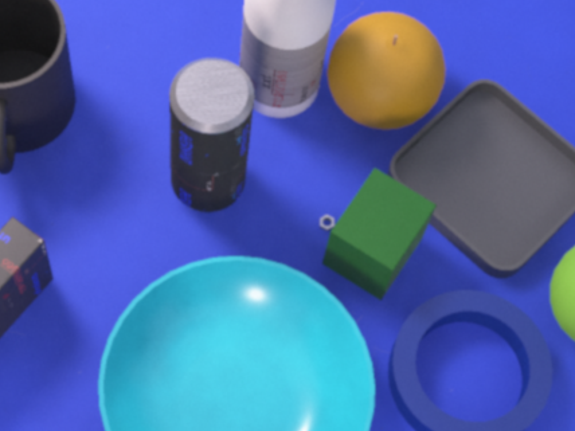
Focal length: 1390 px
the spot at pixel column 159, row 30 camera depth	102.8 centimetres.
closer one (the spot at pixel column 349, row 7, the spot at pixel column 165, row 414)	The spot at pixel column 165, row 414.
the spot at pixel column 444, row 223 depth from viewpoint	96.5 centimetres.
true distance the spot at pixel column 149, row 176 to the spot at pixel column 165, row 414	17.5 centimetres.
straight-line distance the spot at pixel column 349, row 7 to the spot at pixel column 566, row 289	27.9 centimetres.
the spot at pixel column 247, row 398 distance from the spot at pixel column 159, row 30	28.9 centimetres.
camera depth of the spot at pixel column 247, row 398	91.9 centimetres.
